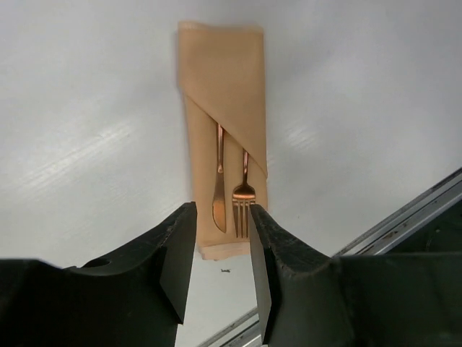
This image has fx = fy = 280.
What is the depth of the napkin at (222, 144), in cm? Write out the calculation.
True size: about 24.9 cm
Edges: (220, 26), (225, 256)
Size in pixels = sqrt((225 - 220)^2 + (256 - 26)^2) = 230 px
Distance from the camera = focal length * true size / size in pixels = 280 * 24.9 / 230 = 30.3 cm
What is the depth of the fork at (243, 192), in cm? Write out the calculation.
True size: about 10.1 cm
Edges: (243, 149), (243, 237)
Size in pixels = 237 - 149 = 88 px
Distance from the camera = focal length * true size / size in pixels = 280 * 10.1 / 88 = 32.1 cm
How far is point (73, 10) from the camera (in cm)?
25.6
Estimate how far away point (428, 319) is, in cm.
3.0
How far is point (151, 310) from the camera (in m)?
0.07
